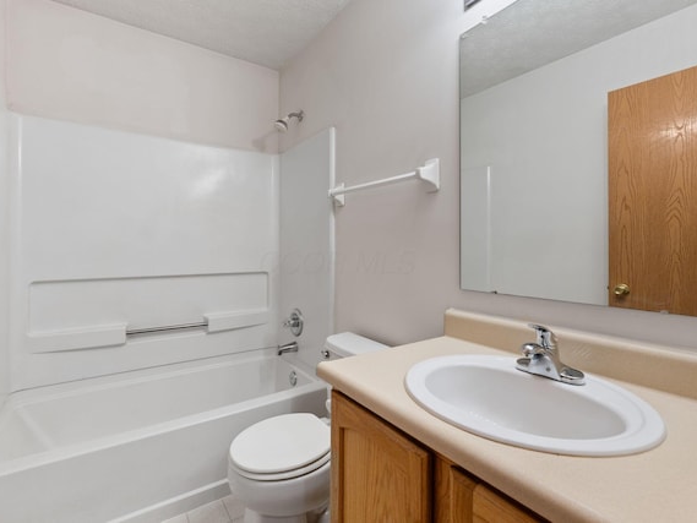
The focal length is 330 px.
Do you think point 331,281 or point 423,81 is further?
point 331,281

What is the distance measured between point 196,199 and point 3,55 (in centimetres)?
107

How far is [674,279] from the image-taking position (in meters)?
0.75

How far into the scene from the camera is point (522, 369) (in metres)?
0.83

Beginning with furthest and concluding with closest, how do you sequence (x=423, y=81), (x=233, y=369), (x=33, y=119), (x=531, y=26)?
(x=233, y=369) > (x=33, y=119) > (x=423, y=81) > (x=531, y=26)

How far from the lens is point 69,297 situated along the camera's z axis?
5.58ft

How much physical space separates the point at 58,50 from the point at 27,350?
5.21ft

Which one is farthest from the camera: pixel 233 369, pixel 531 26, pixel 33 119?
pixel 233 369

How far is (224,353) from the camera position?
2166 millimetres

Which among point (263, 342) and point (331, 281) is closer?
point (331, 281)

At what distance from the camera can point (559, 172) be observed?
0.94m

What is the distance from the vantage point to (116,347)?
71.6 inches

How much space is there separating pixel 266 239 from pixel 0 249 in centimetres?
136

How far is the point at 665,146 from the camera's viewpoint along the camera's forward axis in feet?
2.50

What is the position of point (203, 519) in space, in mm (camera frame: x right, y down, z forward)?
(-634, 1128, 1400)

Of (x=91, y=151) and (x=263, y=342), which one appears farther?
(x=263, y=342)

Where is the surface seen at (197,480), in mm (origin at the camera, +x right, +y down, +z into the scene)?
(-681, 986, 1442)

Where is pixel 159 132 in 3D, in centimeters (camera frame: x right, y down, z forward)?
(-116, -79, 196)

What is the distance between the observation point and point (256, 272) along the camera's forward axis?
231cm

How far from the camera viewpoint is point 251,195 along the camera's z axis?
2.28 metres

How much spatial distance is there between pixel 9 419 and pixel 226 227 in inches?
55.7

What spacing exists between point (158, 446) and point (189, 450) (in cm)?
13

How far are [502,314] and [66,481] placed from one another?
167 centimetres
